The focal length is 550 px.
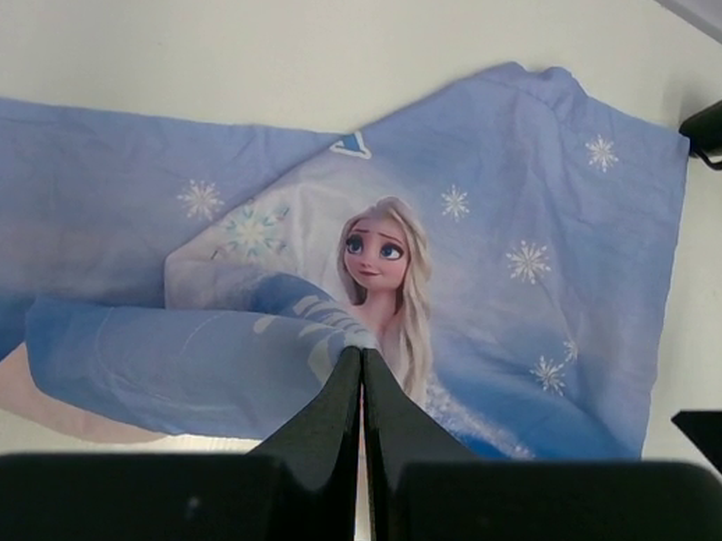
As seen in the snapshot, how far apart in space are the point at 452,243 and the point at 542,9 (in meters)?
0.288

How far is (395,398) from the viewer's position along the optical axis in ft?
0.346

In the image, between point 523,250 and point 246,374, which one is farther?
point 523,250

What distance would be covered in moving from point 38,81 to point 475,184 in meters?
0.371

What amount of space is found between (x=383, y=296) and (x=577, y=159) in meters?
0.272

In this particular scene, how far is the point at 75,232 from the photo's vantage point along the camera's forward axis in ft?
1.350

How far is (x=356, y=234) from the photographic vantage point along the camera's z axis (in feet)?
1.573

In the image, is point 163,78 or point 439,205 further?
point 439,205

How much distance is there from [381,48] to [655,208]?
0.357 m

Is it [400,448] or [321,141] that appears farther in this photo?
[321,141]

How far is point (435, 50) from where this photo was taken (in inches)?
20.99

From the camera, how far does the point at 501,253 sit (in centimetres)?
51.8

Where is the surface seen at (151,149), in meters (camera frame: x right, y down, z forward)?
(-0.164, -0.094, 0.435)

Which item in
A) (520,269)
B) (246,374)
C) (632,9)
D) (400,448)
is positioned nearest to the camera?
(400,448)

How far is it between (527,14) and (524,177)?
0.179 meters

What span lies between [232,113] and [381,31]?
16.5 cm

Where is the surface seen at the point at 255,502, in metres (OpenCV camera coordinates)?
(-0.006, 0.014, 0.033)

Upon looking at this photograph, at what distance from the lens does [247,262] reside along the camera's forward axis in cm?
44.2

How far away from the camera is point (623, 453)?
0.566 m

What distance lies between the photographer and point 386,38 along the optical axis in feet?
1.694

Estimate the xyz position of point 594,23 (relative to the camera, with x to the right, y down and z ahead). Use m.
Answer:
(0.260, -0.275, 0.609)

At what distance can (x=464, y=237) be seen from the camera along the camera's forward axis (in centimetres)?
51.0

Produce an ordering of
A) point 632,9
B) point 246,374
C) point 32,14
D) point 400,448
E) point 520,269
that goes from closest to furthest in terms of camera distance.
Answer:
point 400,448
point 246,374
point 32,14
point 520,269
point 632,9
